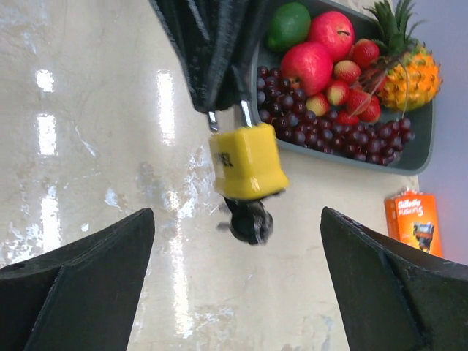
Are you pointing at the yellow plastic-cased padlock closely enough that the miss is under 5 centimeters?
yes
